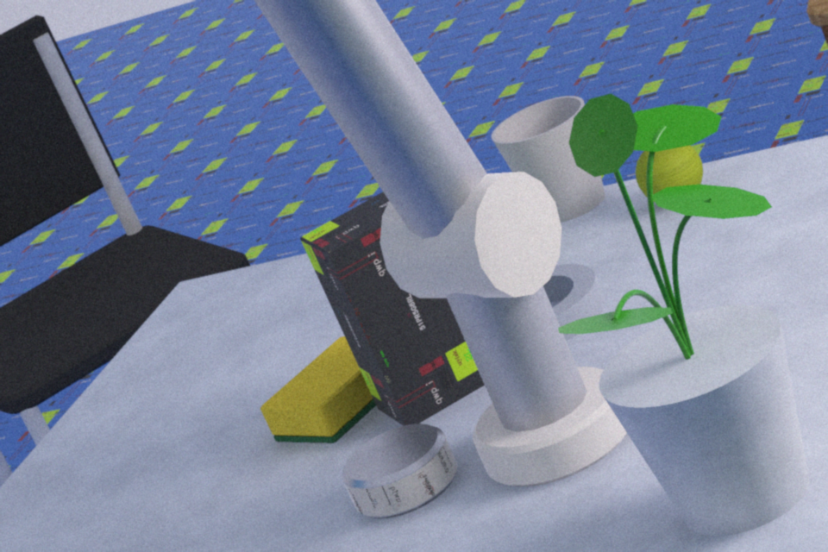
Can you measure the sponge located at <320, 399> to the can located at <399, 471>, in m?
0.20

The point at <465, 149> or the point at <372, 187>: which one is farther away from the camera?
point at <372, 187>

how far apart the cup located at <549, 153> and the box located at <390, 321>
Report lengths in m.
0.33

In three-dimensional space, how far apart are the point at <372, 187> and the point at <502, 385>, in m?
3.42

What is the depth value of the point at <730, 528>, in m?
1.58

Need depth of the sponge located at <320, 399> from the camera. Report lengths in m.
1.97

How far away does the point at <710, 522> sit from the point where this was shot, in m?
1.59

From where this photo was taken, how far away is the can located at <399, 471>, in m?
1.79

